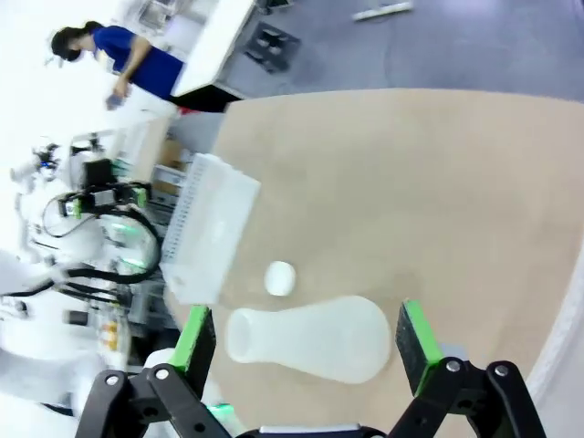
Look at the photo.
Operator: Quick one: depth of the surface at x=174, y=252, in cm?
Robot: About 78.0 cm.
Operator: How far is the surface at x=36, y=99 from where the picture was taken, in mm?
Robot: Close to 2678 mm.
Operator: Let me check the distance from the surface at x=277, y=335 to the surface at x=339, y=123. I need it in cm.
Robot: Somewhere around 35.1 cm.
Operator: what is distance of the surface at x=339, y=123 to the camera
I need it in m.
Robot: Depth: 0.502 m.
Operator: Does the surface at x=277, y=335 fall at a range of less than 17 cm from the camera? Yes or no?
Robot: no
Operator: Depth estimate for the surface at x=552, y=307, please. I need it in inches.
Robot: 8.8 in from the camera.
